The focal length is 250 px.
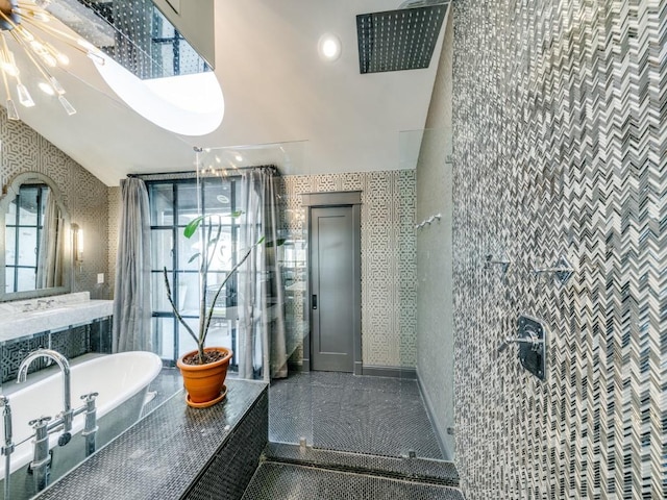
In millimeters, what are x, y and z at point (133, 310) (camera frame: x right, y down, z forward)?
(-1802, 551, 2238)

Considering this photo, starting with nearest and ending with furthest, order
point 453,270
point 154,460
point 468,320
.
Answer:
point 154,460, point 468,320, point 453,270

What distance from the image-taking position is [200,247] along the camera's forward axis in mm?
2584

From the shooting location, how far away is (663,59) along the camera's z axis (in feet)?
1.37

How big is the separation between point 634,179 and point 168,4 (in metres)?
1.94

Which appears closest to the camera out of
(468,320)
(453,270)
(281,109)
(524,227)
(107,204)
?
(524,227)

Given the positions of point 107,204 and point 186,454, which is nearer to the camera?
point 186,454

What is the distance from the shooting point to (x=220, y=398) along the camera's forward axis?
150 centimetres

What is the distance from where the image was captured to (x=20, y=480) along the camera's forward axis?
111cm

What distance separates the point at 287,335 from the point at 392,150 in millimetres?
2368

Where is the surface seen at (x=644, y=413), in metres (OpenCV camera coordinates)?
(0.55, 0.29, 0.43)

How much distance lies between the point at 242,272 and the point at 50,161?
63.0 inches

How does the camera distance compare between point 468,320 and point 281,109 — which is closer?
point 468,320

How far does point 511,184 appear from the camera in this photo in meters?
0.91

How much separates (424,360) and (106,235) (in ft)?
9.65

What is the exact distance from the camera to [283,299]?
2727 mm

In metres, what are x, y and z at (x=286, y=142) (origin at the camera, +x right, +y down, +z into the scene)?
(-0.48, -1.10, 2.53)

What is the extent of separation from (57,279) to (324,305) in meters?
2.32

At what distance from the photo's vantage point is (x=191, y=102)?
2857 millimetres

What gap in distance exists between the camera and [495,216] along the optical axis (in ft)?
3.45

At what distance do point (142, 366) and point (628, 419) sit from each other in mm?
2840

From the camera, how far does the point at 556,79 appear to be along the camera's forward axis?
0.67 meters
